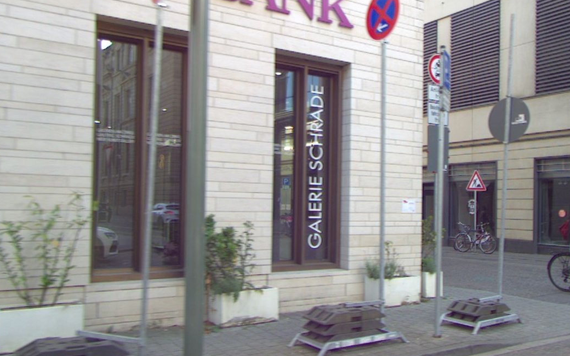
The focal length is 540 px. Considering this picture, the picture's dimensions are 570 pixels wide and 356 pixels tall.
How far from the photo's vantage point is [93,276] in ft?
20.9

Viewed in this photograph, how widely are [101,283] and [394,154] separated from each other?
4.83 m

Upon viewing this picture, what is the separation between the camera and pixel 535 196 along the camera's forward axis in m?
20.1

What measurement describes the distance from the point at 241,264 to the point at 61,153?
257 cm

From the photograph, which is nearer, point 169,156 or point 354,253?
point 354,253

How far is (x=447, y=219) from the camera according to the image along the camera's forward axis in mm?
23815

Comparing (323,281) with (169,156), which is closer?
(323,281)

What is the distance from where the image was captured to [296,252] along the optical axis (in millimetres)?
7999

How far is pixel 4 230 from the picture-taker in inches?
223

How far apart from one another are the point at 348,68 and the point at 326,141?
3.65 feet

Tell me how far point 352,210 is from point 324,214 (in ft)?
1.55

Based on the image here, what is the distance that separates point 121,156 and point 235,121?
508 inches

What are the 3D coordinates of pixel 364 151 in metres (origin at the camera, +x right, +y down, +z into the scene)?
(1.22, -0.39, 8.33)

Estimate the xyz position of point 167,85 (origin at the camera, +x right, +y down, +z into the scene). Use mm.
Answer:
(-2340, -1772, 10875)

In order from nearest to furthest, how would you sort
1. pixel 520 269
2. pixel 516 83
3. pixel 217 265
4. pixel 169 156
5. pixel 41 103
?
1. pixel 41 103
2. pixel 217 265
3. pixel 520 269
4. pixel 169 156
5. pixel 516 83

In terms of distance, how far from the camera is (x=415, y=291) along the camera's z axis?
838 centimetres

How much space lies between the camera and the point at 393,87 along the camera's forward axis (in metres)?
8.68

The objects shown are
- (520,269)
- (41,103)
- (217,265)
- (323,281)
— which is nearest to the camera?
(41,103)

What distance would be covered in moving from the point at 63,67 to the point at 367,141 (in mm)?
4440

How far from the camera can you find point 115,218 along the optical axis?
18.8 meters

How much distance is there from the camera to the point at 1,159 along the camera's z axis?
577cm

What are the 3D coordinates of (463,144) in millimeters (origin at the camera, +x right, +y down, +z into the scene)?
(7611, -1345, 22917)

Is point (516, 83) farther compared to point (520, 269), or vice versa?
point (516, 83)
